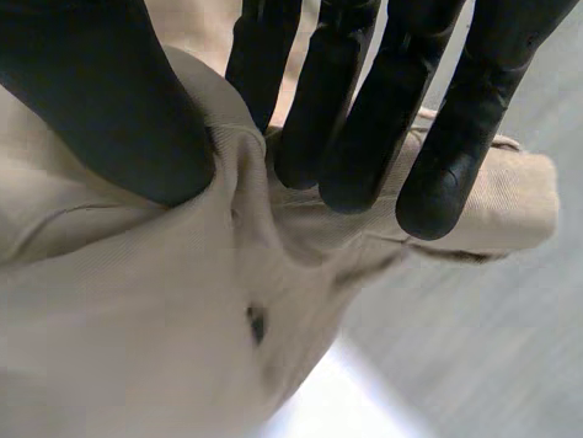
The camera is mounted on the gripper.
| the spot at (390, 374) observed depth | 660 millimetres |
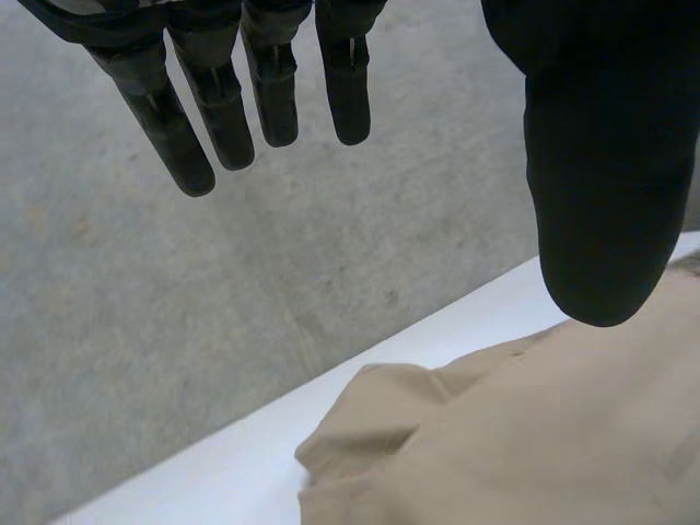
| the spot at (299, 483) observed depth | 472 millimetres |
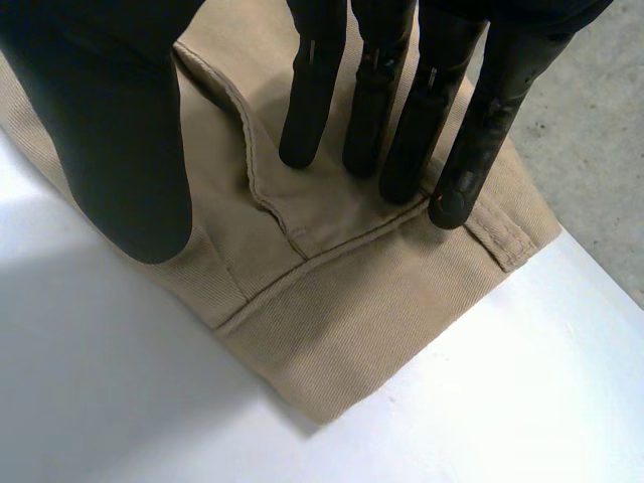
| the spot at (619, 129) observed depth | 561 millimetres |
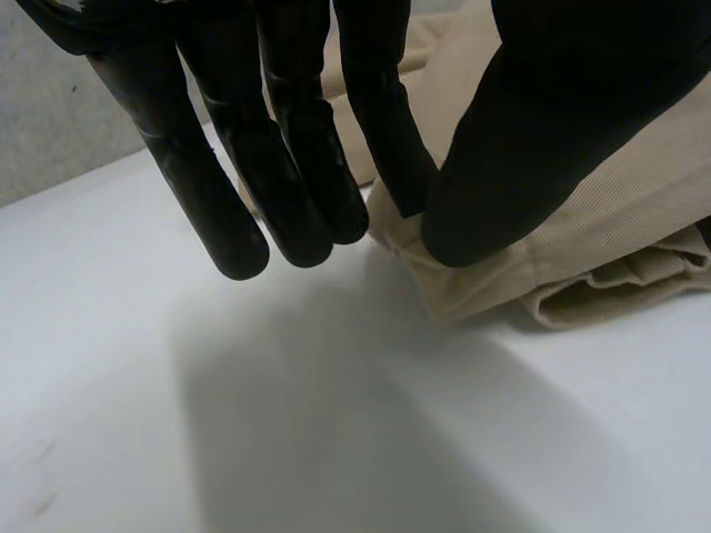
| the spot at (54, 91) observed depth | 562 millimetres |
